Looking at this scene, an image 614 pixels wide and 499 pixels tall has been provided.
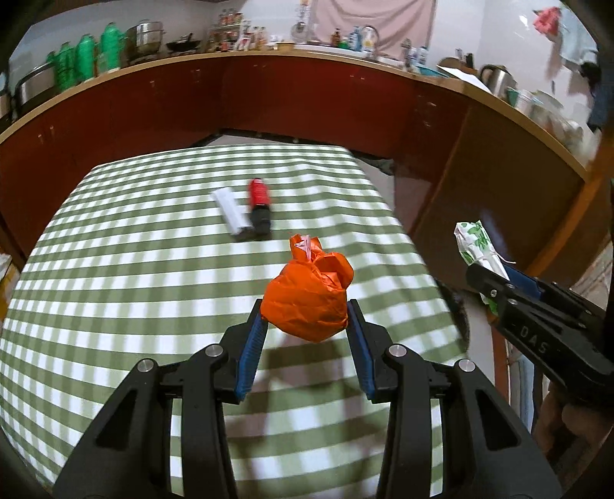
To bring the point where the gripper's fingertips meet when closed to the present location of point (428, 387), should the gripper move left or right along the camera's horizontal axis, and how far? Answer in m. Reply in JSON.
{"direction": "right", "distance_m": 0.037}

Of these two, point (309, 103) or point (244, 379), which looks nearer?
point (244, 379)

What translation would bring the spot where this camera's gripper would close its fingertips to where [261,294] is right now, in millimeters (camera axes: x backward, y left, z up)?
(-42, 34, 1)

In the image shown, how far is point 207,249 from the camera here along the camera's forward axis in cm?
19.7

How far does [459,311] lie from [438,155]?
0.495m

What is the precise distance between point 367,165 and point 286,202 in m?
1.566

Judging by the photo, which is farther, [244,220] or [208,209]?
[208,209]

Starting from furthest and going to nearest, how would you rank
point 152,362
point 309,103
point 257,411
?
point 309,103, point 257,411, point 152,362

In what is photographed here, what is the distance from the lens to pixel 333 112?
1.503 metres

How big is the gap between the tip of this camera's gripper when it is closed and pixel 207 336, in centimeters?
7.2

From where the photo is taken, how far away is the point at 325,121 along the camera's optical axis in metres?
1.572

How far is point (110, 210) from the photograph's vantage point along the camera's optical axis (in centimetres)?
22.2

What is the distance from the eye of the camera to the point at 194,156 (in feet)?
1.069

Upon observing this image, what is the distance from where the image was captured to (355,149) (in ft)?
5.497

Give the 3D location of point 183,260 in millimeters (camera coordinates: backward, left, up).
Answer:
(-185, 107, -10)

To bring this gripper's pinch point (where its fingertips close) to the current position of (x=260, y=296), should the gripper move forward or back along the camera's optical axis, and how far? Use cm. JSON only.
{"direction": "forward", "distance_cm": 4.1}

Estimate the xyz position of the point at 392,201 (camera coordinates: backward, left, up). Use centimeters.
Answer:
(-134.0, -51.2, 28.5)

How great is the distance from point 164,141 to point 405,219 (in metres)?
1.452

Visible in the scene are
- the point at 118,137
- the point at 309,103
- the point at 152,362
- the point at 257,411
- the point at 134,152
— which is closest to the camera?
the point at 152,362

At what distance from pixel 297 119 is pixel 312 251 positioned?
1.789 meters

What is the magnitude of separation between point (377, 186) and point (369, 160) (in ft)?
1.188

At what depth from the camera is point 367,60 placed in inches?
57.91

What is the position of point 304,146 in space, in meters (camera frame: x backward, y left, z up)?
(-0.379, 0.005, 0.174)

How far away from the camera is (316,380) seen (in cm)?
13.3

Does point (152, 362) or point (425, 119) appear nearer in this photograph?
point (152, 362)

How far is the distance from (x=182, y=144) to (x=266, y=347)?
170.1 cm

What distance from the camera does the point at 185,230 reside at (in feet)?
0.692
